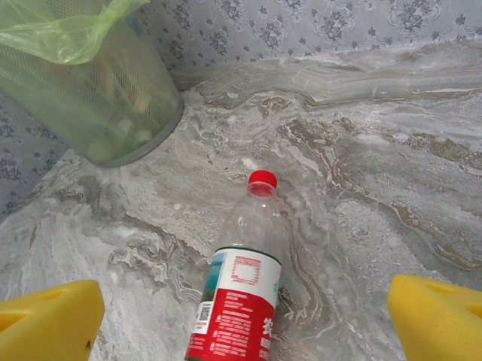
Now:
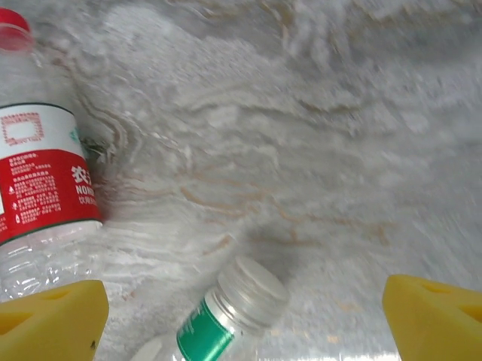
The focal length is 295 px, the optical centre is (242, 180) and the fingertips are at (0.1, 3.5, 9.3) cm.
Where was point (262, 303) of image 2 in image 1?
out of view
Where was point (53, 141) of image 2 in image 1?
[261, 289]
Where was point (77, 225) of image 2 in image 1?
out of view
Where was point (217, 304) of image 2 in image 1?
out of view
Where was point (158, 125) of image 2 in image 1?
[357, 320]
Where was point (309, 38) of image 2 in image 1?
out of view
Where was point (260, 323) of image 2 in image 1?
out of view
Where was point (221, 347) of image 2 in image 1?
out of view
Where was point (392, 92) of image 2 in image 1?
out of view
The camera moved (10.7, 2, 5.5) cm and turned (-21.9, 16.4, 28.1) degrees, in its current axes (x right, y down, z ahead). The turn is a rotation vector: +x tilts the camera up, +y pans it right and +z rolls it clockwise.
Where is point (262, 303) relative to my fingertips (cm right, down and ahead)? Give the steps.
Same point in image 1: out of view, so can't triangulate
Depth by eye ~ 15.2 cm
Right of the camera = (x - centre x) * depth / focal length = (262 - 242) * 15.2 / 295 = 1.0 cm
Down from the camera = (y - centre y) * depth / focal length = (303 - 180) * 15.2 / 295 = 6.3 cm
Offset = (right, down, depth) - fingertips = (1.0, 6.3, 15.2) - (0.1, 3.5, 9.3) = (0.9, 2.8, 5.9) cm
Would the fingertips close on that exact spot? no
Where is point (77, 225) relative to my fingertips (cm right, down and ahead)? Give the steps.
Same point in image 1: out of view, so can't triangulate
Depth by eye ~ 20.2 cm
Right of the camera = (x - centre x) * depth / focal length = (77 - 242) * 20.2 / 295 = -11.3 cm
Down from the camera = (y - centre y) * depth / focal length = (225 - 180) * 20.2 / 295 = 3.1 cm
Offset = (right, down, depth) - fingertips = (-11.3, 3.1, 20.2) - (0.1, 3.5, 9.3) = (-11.4, -0.4, 10.9) cm
Would the fingertips close on that exact spot? no
